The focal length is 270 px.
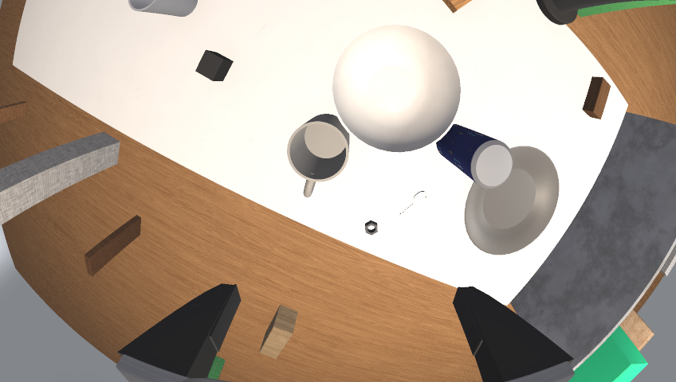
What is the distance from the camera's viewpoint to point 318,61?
1.122 feet

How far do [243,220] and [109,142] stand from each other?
98.6 cm

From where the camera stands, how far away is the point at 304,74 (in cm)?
34.9

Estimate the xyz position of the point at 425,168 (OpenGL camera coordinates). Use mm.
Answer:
(130, 34, -389)

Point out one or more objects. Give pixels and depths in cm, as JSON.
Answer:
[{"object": "block", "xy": [214, 66], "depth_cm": 31.6}, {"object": "can", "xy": [477, 156], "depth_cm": 24.6}, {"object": "nut", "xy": [371, 231], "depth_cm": 42.5}, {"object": "mug", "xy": [319, 150], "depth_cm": 38.4}, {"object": "plate", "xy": [513, 204], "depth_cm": 39.7}]

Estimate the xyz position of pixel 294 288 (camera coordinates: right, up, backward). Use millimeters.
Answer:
(-264, -593, -1558)

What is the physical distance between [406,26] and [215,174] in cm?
35.4

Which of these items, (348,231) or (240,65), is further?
(348,231)

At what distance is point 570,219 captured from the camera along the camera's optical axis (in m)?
0.41

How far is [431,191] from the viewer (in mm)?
401

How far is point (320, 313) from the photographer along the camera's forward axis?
1628 mm

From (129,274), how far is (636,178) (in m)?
2.75

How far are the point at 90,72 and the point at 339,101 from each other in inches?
20.37

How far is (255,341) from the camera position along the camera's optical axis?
179.2 cm

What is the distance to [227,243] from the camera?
1469 mm

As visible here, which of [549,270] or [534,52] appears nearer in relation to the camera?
[534,52]

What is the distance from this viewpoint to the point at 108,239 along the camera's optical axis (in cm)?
115.5
